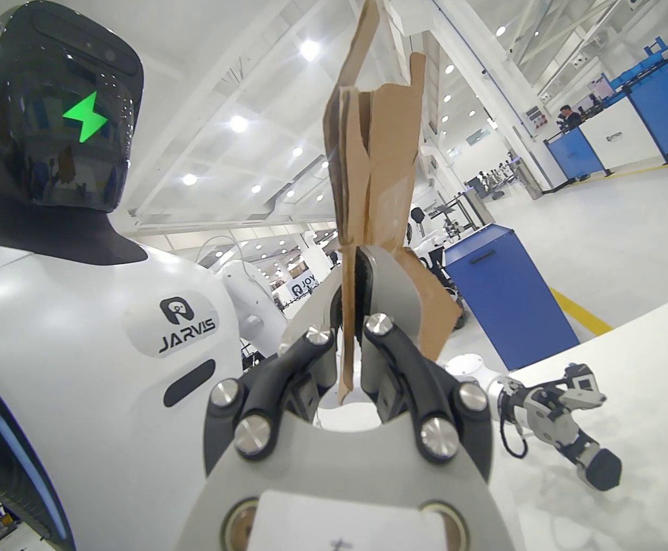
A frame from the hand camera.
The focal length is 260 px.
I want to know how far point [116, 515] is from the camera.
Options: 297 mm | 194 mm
194 mm
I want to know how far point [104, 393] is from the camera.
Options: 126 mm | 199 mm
199 mm
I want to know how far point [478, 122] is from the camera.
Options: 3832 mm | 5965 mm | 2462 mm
5965 mm
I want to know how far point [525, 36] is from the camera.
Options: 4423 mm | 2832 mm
4423 mm
